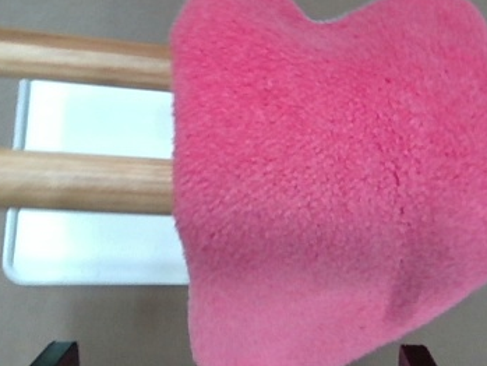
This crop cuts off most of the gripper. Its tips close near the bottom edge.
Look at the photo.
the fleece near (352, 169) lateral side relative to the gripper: right
